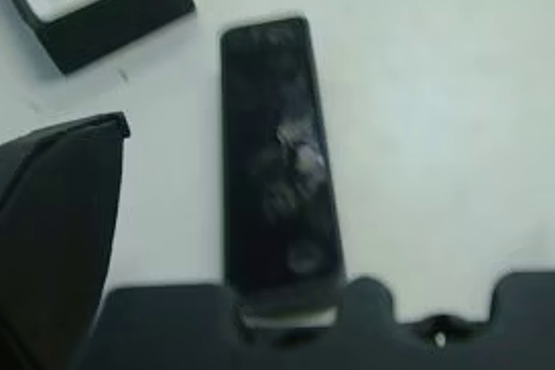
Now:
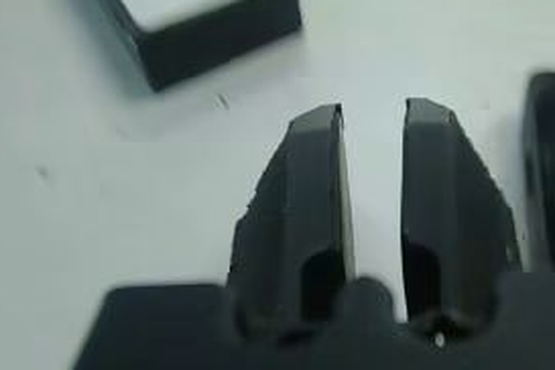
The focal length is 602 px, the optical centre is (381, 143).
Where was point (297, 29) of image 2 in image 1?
[192, 8]
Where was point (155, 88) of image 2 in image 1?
[64, 70]
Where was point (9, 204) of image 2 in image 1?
out of view
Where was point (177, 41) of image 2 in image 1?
[76, 27]
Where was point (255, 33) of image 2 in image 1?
[152, 14]
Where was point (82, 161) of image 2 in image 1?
[1, 137]
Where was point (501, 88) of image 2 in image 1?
[367, 44]
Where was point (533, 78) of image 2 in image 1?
moved
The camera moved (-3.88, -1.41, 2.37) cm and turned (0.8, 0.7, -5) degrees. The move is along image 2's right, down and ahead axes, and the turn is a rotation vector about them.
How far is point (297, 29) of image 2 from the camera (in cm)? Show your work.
In image 1: (192, 8)
Lens distortion: small
Corrected for the turn = (192, 8) rotated by (-0.8, -0.7, 5) degrees = (197, 0)
Shift in x = 197 − 297 = -100 px
Pixels from centre = 197 − 381 = -184 px
Depth = (focal length × move right − pixels from centre × move ahead) ÷ shift = (602 × (-3.88) − (-184) × 2.37) ÷ (-100) = (-2335.76 − (-436.08)) ÷ (-100) = -1899.68 ÷ (-100) = 19.0 cm
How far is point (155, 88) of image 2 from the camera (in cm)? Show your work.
In image 1: (64, 70)
Lens distortion: small
Corrected for the turn = (64, 70) rotated by (-0.8, -0.7, 5) degrees = (62, 50)
Shift in x = 62 − 155 = -93 px
Pixels from centre = 62 − 381 = -319 px
Depth = (focal length × move right − pixels from centre × move ahead) ÷ shift = (602 × (-3.88) − (-319) × 2.37) ÷ (-93) = (-2335.76 − (-756.03)) ÷ (-93) = -1579.73 ÷ (-93) = 17.0 cm
